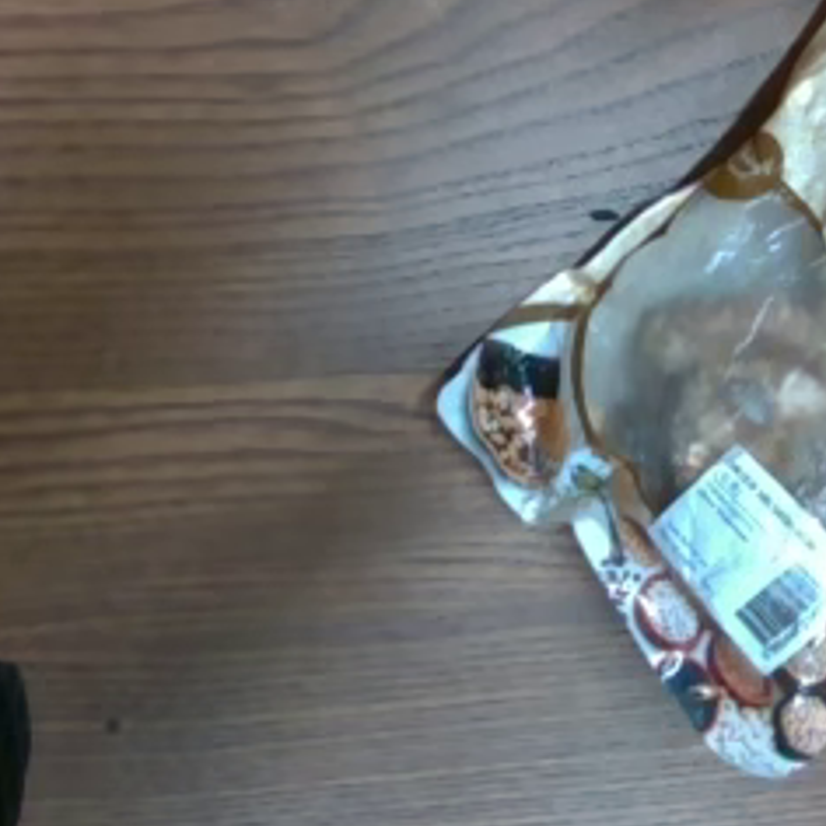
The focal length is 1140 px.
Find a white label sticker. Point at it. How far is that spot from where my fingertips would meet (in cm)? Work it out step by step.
Where the fingertips would meet: at (543, 706), depth: about 9.5 cm
White label sticker: at (771, 575), depth: about 29.1 cm
Ahead = object depth - fingertip depth = 29.1 - 9.5 = 19.6 cm
Right of the fingertips: about 5.6 cm
Down from the fingertips: about 3.6 cm
Straight-line distance = sqrt(ahead^2 + right^2 + down^2) = sqrt(19.6^2 + 5.6^2 + 3.6^2) = 20.7 cm
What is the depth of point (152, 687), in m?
0.325
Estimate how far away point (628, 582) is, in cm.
31.0
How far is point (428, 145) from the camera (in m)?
0.333
